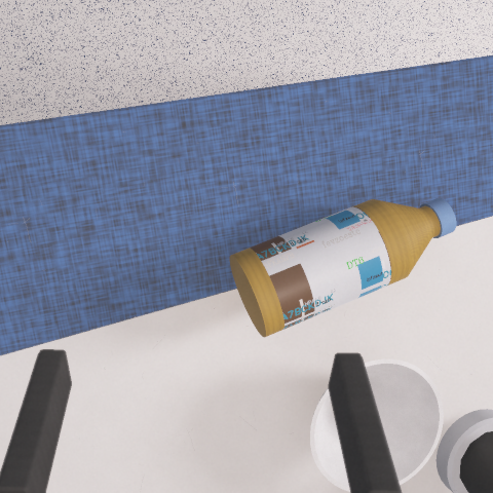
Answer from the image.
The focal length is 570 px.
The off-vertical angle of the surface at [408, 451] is 33 deg.
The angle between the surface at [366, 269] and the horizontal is 7 deg.
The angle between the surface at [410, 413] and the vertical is 35 deg.
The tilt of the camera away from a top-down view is 19 deg.
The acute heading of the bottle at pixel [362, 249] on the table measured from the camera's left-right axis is 19 deg.
